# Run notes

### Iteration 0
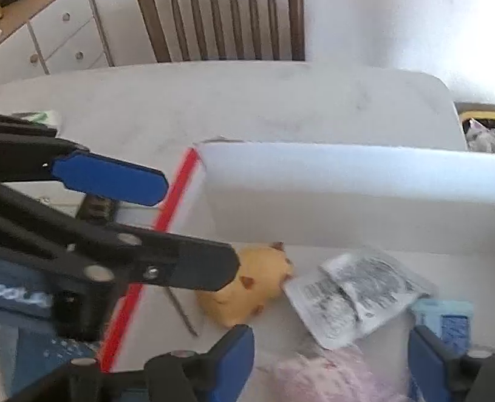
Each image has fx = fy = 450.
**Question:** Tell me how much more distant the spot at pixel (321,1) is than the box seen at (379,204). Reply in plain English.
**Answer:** The spot at pixel (321,1) is farther from the camera than the box seen at (379,204) by 813mm.

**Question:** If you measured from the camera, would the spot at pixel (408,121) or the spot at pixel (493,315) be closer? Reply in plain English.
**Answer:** Of the spot at pixel (408,121) and the spot at pixel (493,315), the camera is closer to the spot at pixel (493,315).

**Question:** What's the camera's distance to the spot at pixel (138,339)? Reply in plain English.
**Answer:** The distance between the lens and the spot at pixel (138,339) is 268mm.


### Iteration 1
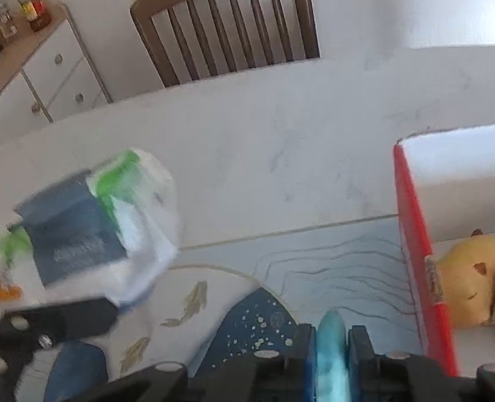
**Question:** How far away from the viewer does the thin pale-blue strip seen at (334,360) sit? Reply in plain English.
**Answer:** Looking through the camera, the thin pale-blue strip seen at (334,360) is about 113mm away.

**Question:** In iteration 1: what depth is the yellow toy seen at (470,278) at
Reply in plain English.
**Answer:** The yellow toy seen at (470,278) has a depth from the camera of 251mm.

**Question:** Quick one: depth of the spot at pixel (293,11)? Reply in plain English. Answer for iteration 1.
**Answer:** As far as I can tell, the spot at pixel (293,11) is 1115mm from the camera.

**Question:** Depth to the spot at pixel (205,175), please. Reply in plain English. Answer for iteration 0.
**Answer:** The spot at pixel (205,175) sits 338mm from the camera.

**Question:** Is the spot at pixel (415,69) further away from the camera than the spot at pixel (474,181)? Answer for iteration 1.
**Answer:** yes

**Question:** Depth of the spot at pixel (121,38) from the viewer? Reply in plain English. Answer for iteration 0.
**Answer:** In camera coordinates, the spot at pixel (121,38) has a depth of 1353mm.

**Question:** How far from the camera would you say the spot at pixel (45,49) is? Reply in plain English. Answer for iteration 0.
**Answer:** The spot at pixel (45,49) lies at roughly 1169mm from the camera.

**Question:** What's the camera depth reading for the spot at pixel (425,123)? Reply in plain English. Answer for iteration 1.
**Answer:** The z-distance from the camera to the spot at pixel (425,123) is 440mm.

